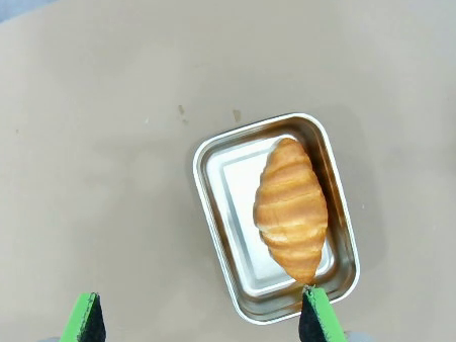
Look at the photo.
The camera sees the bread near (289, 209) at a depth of 33 cm.
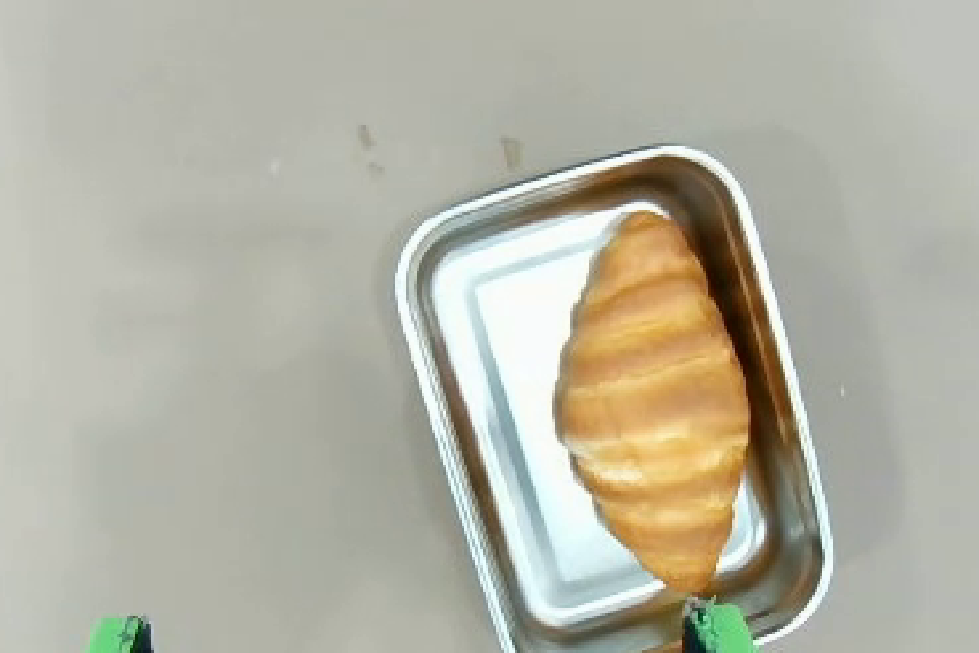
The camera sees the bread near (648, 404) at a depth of 33 cm.
